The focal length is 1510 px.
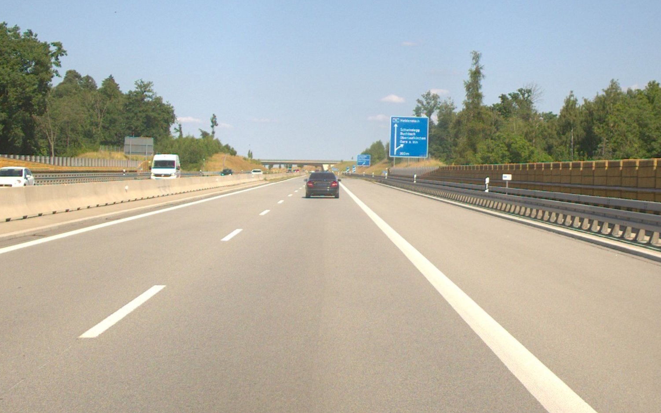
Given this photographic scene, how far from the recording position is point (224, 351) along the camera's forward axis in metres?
12.5

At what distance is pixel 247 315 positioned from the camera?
15.5m

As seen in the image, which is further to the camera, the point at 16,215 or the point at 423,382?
the point at 16,215

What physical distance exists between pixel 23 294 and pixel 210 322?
3798 millimetres

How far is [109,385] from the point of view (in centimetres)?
1057

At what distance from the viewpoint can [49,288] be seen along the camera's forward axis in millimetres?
18336

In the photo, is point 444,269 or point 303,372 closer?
point 303,372

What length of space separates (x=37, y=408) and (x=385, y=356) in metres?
3.57

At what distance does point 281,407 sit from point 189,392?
0.87m

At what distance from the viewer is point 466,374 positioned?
37.1ft

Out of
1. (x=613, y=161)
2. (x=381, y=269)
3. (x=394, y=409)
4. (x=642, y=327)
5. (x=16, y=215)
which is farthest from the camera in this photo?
(x=613, y=161)

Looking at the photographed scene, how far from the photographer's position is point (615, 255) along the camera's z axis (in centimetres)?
2625

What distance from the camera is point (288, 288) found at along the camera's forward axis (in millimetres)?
18936

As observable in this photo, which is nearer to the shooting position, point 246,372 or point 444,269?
point 246,372

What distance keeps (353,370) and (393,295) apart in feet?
21.8

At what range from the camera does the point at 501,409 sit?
9.63 meters

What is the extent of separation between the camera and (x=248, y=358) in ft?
39.6

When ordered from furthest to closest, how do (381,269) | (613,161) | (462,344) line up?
1. (613,161)
2. (381,269)
3. (462,344)

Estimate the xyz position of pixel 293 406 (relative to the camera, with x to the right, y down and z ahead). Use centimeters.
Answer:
(-24, 127, 967)

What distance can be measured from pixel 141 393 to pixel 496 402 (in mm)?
2380

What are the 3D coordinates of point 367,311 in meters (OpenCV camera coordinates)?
(0.39, 1.12, 16.13)

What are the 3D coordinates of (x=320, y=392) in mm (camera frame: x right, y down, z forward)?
(-71, 1256, 10242)

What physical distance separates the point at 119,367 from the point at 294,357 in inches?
58.3
